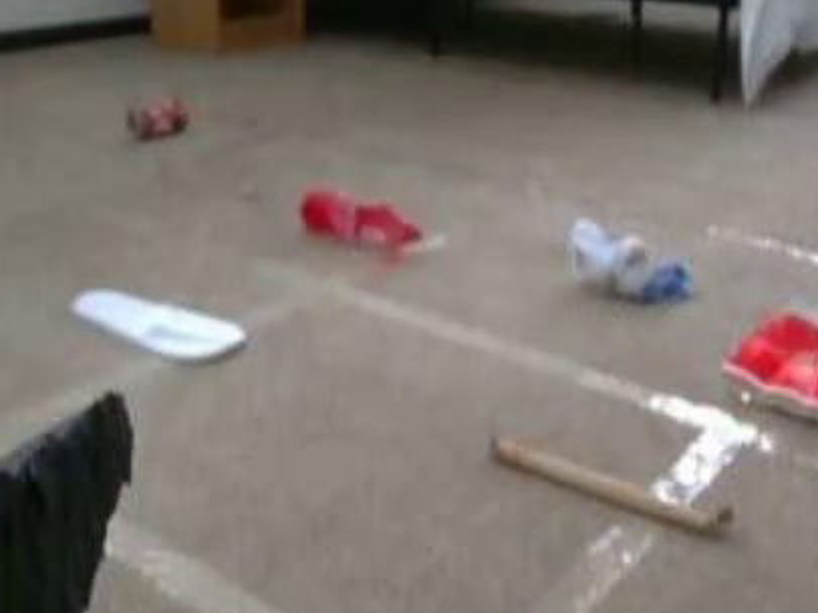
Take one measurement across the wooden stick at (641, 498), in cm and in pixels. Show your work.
Actual size ≈ 24.5 cm
Opposite edges: (492, 453), (729, 525)
Apparent size = √((729 − 492)² + (525 − 453)²) = 248 px
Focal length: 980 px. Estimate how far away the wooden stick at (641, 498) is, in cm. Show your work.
Distance from the camera = focal length × actual size ÷ apparent size = 980 × 24.5 ÷ 248 = 96.8 cm
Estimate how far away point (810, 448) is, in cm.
105.2
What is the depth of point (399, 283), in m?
1.437
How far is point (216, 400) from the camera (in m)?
1.115
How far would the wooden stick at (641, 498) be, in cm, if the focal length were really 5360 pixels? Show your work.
Distance from the camera = focal length × actual size ÷ apparent size = 5360 × 24.5 ÷ 248 = 529.5 cm
